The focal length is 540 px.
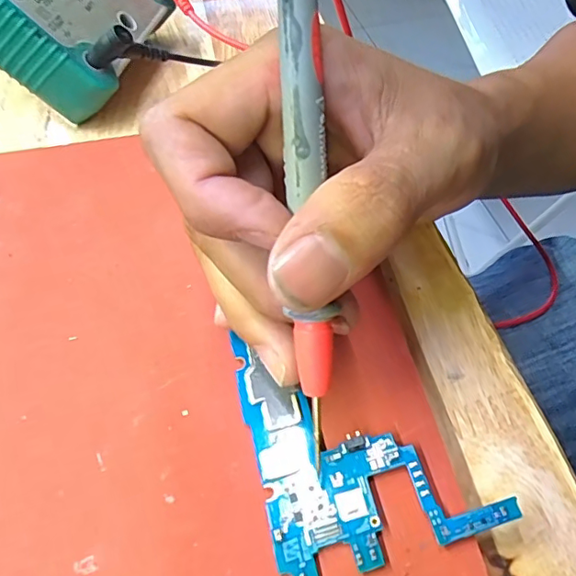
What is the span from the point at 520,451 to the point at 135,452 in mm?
110

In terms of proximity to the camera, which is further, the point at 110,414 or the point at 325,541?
the point at 110,414

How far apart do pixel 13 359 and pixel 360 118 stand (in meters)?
0.134

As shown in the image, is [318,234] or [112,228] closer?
[318,234]

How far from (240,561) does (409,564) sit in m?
0.041

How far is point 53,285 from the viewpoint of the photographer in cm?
20.3

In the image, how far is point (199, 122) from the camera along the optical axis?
0.421ft

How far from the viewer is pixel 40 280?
0.673 feet

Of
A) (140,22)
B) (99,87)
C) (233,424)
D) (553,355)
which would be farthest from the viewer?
(553,355)

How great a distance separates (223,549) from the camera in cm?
14.4

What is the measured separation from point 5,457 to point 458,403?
132mm

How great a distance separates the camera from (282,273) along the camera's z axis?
11.7cm

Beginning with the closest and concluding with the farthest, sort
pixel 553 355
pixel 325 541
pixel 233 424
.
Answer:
pixel 325 541
pixel 233 424
pixel 553 355

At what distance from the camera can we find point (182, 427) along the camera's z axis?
16.4cm

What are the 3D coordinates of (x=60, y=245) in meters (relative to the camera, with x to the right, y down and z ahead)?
(-0.087, -0.017, 0.215)

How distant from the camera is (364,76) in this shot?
140 mm

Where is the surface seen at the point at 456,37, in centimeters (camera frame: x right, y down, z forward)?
(56.3, -84.1, 167.8)

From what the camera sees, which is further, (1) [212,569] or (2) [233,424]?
(2) [233,424]

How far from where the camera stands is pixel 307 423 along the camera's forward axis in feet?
0.517

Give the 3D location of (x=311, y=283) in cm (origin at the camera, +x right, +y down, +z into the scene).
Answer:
(0.5, -0.1, 11.9)

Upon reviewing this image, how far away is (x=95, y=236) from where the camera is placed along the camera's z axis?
0.708 feet

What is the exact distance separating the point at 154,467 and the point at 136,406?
20 mm
